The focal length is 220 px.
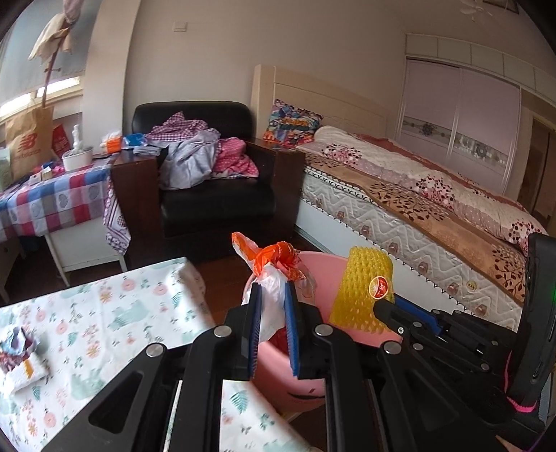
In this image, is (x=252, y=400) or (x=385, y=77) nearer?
(x=252, y=400)

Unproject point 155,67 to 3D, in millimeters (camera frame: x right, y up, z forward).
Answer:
(-788, 1041, 1005)

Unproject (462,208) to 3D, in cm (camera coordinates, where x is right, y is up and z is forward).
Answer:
(84.3, 8.8, 75.7)

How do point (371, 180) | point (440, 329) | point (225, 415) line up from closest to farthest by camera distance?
point (440, 329), point (225, 415), point (371, 180)

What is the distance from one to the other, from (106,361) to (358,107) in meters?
2.508

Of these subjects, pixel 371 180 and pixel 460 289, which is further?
pixel 371 180

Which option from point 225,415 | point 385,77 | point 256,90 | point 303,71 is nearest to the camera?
point 225,415

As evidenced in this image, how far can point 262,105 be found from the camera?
4.705ft

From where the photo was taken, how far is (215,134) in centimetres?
109.9

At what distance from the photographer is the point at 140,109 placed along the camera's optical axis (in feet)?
3.347

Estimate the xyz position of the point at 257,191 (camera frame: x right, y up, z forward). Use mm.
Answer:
(-100, 172, 1083)

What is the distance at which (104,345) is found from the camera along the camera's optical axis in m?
0.185

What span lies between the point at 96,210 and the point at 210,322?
793mm

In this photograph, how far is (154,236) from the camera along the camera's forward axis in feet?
2.732

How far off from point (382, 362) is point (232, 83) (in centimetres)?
172.5

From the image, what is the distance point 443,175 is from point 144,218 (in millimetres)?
1428

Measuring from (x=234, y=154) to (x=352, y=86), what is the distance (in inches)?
66.36

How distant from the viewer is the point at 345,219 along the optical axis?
40.05 inches

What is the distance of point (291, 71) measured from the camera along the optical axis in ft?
4.695

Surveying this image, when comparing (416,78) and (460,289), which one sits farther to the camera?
(416,78)

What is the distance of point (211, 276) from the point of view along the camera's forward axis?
3.256 ft

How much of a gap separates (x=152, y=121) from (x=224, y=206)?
2.347 feet

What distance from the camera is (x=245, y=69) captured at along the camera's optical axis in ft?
4.409
